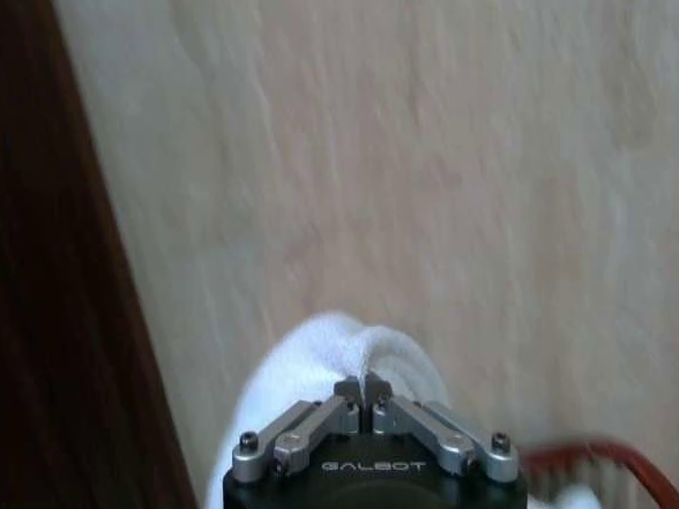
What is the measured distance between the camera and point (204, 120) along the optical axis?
296 mm

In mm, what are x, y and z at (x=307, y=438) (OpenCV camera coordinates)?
(-11, 49, 130)

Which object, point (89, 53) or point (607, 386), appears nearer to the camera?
point (89, 53)

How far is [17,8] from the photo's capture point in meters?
0.25

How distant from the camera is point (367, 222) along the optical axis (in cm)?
31.8

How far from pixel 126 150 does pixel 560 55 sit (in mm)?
350

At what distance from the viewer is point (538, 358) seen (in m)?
0.35

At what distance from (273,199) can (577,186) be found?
0.854 feet

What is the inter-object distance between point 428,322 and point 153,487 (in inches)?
10.97

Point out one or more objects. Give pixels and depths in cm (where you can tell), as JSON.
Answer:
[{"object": "pale tiled wall", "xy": [430, 157], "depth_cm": 30.9}, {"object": "hamper", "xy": [614, 458], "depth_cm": 33.5}, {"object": "towel", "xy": [315, 366]}]

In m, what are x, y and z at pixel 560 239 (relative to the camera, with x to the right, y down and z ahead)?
(0.195, -0.010, 0.326)

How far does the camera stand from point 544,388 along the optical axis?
0.35 metres

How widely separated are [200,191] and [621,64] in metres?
0.35

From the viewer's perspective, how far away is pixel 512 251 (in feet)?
1.07

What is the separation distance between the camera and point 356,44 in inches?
11.39

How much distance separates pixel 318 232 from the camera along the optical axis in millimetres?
318
